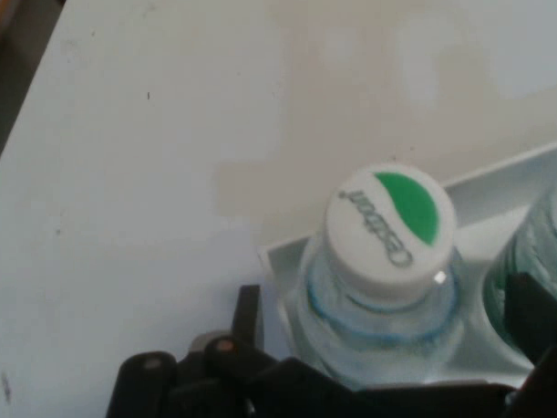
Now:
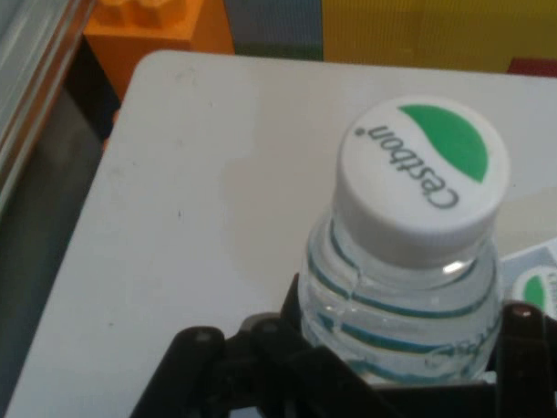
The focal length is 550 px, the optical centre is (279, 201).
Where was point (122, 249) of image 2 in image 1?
[76, 143]
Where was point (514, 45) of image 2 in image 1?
out of view
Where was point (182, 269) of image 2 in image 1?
[151, 168]
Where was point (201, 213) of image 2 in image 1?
[177, 98]
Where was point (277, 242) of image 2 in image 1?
[274, 133]
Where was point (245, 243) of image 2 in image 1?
[232, 135]
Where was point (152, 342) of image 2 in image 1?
[111, 258]
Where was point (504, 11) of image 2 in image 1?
out of view
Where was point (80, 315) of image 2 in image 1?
[22, 224]
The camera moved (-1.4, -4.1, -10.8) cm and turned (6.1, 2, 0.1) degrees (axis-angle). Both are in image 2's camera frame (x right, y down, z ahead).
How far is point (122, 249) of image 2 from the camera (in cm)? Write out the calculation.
Same point in image 1: (76, 143)
Lens distortion: small
Without the rotation = (76, 143) rotated by (-6.1, -2, -0.1) degrees = (55, 202)
Shift in x = 55 - 122 = -67 px
Pixels from centre = 55 - 279 = -224 px
Depth = (focal length * move right - pixels from centre * move ahead) / shift = (550 * (-1.4) - (-224) * (-10.8)) / (-67) = (-770 - 2419.2) / (-67) = -3189.2 / (-67) = 47.6 cm
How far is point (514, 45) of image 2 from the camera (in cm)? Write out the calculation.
Same point in image 1: out of view, so can't triangulate
Depth by eye ≈ 81.6 cm
